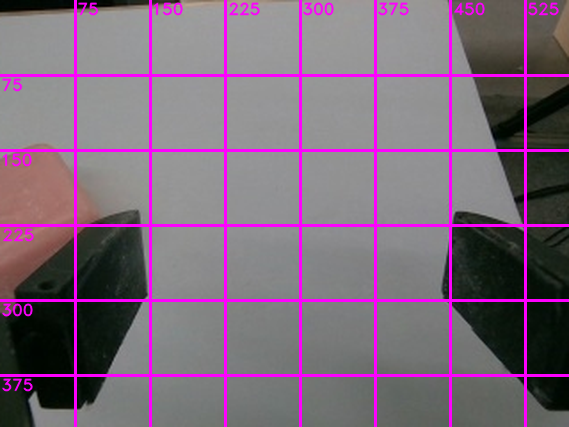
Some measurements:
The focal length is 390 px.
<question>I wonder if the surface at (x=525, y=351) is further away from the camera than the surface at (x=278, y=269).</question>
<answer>no</answer>
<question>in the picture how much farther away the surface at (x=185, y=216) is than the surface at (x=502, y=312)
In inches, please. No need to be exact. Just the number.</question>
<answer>4</answer>
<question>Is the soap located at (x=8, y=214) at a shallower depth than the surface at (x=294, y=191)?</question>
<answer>yes</answer>
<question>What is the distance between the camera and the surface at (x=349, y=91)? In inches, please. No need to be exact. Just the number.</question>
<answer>10</answer>
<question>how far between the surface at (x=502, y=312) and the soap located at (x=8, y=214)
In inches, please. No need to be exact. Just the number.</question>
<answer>7</answer>
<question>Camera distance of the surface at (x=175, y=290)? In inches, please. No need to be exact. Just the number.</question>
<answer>6</answer>
